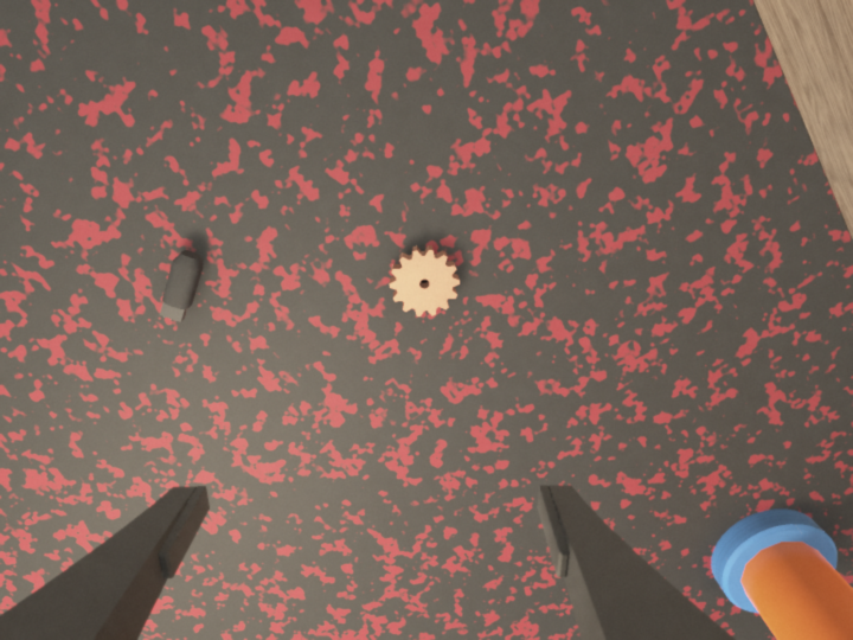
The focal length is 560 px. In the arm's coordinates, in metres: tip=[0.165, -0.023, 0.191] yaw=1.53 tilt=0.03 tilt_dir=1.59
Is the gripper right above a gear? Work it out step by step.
Gear: pixel (419, 272)
Going straight down, the gripper lands at: (395, 228)
Offset right in the image ≈ 0.015 m
Offset up in the image ≈ -0.024 m
Image right, in the arm's axes = (cos(yaw), sin(yaw)) = (cos(1.53), sin(1.53)) = (0.041, 0.999)
Image up, in the arm's axes = (-sin(yaw), cos(yaw)) = (-0.999, 0.041)
Move = offset right × image right + offset up × image up = 0.015 × (0.041, 0.999) + (-0.024) × (-0.999, 0.041) = (0.025, 0.014) m
New position = tip + move = (0.165, -0.023) + (0.025, 0.014) = (0.190, -0.009) m
Distance to move = √(0.025² + 0.014²) = 0.029 m
Lined up (within 0.02 m)? 0.029 ≥ 0.02, so no
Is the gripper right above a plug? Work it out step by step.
Plug: pixel (181, 285)
Going straight down, the gripper lands at: (395, 228)
Offset right in the image ≈ -0.129 m
Offset up in the image ≈ -0.029 m
Image right, in the arm's axes = (cos(yaw), sin(yaw)) = (cos(1.53), sin(1.53)) = (0.041, 0.999)
Image up, in the arm's axes = (-sin(yaw), cos(yaw)) = (-0.999, 0.041)
Move = offset right × image right + offset up × image up = -0.129 × (0.041, 0.999) + (-0.029) × (-0.999, 0.041) = (0.024, -0.130) m
New position = tip + move = (0.165, -0.023) + (0.024, -0.130) = (0.189, -0.153) m
Distance to move = √(0.024² + (-0.130)²) = 0.132 m
Lined up (within 0.02 m)? 0.132 ≥ 0.02, so no
